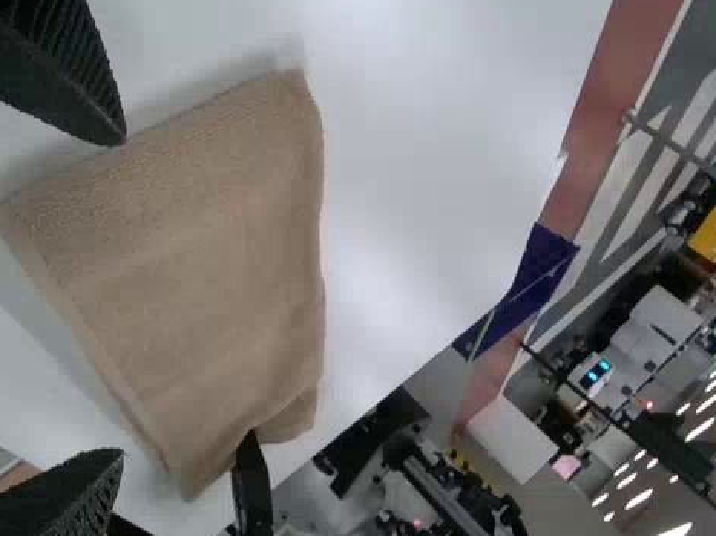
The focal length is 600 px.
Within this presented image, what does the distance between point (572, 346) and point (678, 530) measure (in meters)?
2.533

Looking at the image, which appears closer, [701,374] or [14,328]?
[14,328]

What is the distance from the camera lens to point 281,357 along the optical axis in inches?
20.55

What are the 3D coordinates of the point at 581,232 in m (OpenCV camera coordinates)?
(1.706, -0.272, 4.583)

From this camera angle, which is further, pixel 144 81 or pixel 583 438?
pixel 583 438

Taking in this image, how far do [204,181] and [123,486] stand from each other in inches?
12.81

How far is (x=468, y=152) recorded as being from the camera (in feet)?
1.779

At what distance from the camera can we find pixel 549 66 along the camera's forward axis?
1.768 feet

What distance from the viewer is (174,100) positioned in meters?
0.299

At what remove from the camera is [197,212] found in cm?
34.1

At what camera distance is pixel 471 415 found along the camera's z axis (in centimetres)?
648.9

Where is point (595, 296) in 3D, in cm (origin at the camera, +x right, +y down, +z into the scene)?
(270.6, 32.7, 681.1)

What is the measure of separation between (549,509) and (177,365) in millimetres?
6893

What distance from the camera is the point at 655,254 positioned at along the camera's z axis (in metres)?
7.686

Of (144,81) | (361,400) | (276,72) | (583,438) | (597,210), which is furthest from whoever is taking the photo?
(583,438)

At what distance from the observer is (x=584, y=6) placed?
0.510 meters

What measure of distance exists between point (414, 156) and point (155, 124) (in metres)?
0.237

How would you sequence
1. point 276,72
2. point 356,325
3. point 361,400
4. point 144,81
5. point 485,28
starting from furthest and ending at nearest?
point 361,400
point 356,325
point 485,28
point 276,72
point 144,81

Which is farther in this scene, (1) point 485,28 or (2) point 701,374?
(2) point 701,374

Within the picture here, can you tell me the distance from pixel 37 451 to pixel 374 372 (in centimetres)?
44.4

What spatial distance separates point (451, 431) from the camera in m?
6.300

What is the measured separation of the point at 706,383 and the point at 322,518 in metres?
7.346

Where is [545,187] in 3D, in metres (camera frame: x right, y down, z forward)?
(0.227, -0.097, 0.732)
